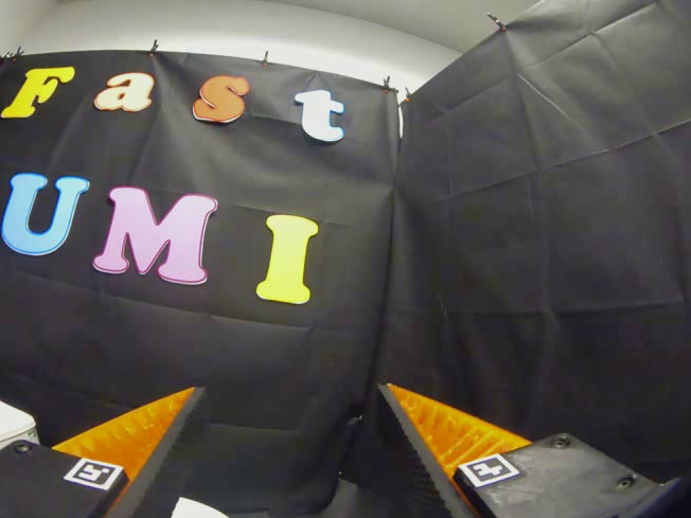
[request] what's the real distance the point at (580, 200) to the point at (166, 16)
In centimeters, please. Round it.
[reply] 210 cm
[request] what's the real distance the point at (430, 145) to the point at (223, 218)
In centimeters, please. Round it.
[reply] 76 cm
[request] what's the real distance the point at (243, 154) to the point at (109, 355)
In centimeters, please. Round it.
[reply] 86 cm
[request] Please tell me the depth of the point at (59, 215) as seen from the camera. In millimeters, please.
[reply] 812 mm
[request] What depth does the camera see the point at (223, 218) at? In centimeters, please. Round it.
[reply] 101 cm
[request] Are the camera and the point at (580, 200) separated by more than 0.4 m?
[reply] Yes
